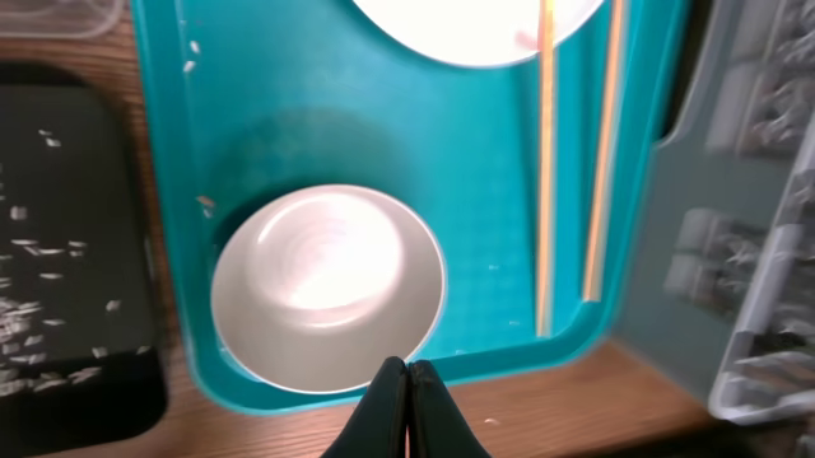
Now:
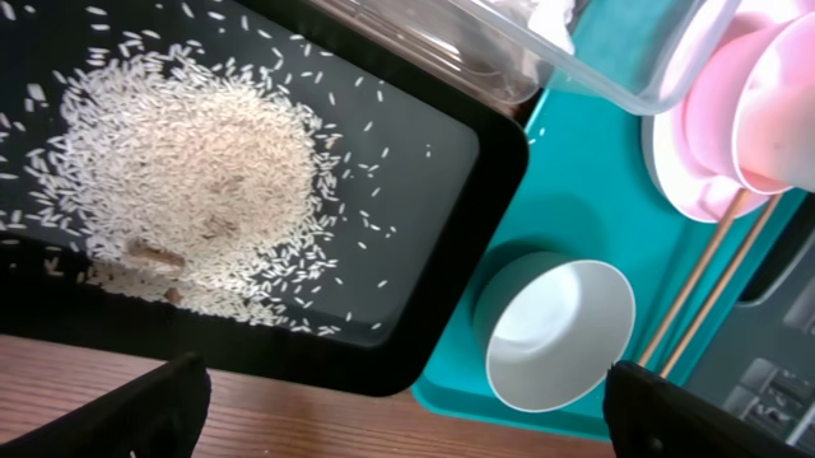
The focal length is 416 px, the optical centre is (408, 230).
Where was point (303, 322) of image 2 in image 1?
[44, 377]
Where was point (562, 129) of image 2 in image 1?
[225, 29]
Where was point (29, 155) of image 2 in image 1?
out of view
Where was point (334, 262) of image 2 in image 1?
[32, 306]
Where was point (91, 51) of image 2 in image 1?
out of view
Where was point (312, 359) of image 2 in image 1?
[64, 415]
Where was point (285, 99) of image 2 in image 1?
out of view
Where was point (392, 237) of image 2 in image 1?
[84, 251]
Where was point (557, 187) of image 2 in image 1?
[271, 106]
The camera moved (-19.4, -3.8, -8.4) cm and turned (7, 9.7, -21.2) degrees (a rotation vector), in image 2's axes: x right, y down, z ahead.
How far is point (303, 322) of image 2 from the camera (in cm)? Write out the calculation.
Same point in image 1: (44, 377)
Lens distortion: small
With the camera's turn undone = (44, 377) rotated by (-7, -9.7, 21.2) degrees = (-170, 278)
Parallax in x = -170 - 303 = -473 px
Pixels from centre = -170 - 408 = -578 px
Depth = (focal length · move right - pixels from centre · move ahead) / parallax = (416 · (-19.4) - (-578) · (-8.4)) / (-473) = (-8070.4 - 4855.2) / (-473) = -12925.6 / (-473) = 27.3 cm
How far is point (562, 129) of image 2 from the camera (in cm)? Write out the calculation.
Same point in image 1: (225, 29)
Lens distortion: small
With the camera's turn undone = (225, 29) rotated by (-7, -9.7, 21.2) degrees = (230, 10)
Parallax in x = 230 - 562 = -332 px
Pixels from centre = 230 - 408 = -178 px
Depth = (focal length · move right - pixels from centre · move ahead) / parallax = (416 · (-19.4) - (-178) · (-8.4)) / (-332) = (-8070.4 - 1495.2) / (-332) = -9565.6 / (-332) = 28.8 cm
